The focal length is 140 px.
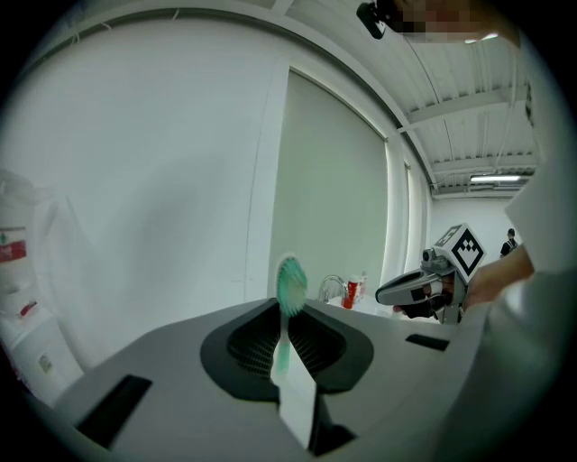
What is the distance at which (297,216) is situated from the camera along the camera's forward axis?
77.7cm

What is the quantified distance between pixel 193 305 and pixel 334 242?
2.940ft

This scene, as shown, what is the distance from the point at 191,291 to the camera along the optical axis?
40.9 cm

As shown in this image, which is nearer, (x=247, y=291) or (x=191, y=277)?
(x=191, y=277)

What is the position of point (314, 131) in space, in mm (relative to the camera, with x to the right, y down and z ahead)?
(184, -699, 811)

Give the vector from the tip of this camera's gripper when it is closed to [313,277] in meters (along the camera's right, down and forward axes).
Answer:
(0.161, 0.249, 0.755)

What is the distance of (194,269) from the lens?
1.363 ft

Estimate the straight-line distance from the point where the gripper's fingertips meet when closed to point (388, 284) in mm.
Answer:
192

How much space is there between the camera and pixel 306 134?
78.3cm

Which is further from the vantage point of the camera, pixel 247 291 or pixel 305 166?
pixel 305 166

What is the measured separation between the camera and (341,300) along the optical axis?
2.679 feet

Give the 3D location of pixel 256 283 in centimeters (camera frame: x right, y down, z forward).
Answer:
(-12.7, 21.3, 52.8)

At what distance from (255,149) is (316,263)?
73.4 centimetres

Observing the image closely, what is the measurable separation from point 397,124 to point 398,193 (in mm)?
1091

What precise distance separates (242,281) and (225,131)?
23.48 inches

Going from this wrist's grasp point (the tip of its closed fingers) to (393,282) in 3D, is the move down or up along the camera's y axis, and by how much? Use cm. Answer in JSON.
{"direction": "down", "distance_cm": 3.6}

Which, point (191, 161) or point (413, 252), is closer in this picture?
point (191, 161)

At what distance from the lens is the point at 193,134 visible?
38.2 cm

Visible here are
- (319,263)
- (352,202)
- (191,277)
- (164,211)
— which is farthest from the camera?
(352,202)

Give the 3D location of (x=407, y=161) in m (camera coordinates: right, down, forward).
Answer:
(2.016, -1.196, 1.706)

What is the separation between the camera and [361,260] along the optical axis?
1.15m

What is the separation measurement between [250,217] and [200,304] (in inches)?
15.19

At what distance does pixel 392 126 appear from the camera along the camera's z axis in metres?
1.24

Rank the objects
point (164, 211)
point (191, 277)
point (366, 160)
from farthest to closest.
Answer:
point (366, 160)
point (191, 277)
point (164, 211)

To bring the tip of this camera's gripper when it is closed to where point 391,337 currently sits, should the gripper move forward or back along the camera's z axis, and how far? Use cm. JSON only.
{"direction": "back", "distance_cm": 6.8}

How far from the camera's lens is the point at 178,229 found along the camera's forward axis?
38.9 cm

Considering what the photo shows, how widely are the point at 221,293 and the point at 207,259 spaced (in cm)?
14.2
